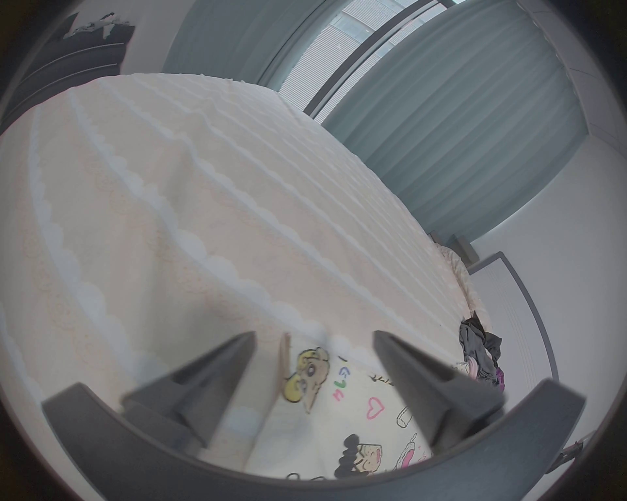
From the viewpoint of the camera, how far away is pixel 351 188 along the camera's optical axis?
0.402 metres

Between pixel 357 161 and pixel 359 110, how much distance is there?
520 mm

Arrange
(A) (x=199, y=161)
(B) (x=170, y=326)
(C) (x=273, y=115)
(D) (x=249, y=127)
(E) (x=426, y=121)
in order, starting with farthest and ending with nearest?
(E) (x=426, y=121) > (C) (x=273, y=115) > (D) (x=249, y=127) > (A) (x=199, y=161) > (B) (x=170, y=326)

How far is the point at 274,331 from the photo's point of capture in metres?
0.108

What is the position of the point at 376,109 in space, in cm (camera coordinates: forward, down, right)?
(86.7, -92.6, 41.6)

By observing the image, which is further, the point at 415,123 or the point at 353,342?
the point at 415,123

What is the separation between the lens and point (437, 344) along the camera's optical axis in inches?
10.37

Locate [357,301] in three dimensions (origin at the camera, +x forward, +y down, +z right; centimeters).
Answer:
(18.0, 5.6, 4.9)

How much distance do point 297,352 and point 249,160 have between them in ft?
0.733

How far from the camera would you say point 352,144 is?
1058 millimetres

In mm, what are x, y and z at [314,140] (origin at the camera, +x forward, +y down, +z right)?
(477, -349, 5)

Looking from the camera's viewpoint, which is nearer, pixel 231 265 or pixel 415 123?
pixel 231 265

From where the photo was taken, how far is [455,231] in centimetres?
132.8

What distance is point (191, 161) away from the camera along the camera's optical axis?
0.442ft

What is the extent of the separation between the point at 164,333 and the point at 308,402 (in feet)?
0.318

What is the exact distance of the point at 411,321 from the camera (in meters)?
0.238

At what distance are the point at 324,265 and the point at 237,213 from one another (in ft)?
0.326

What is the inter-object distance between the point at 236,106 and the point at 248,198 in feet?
1.032

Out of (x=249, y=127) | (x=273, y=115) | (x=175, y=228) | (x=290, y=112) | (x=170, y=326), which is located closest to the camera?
(x=170, y=326)

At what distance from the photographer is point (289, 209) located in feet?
0.635

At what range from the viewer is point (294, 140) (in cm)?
35.4

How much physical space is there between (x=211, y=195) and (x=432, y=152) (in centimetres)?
138.7

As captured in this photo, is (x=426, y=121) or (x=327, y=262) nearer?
(x=327, y=262)
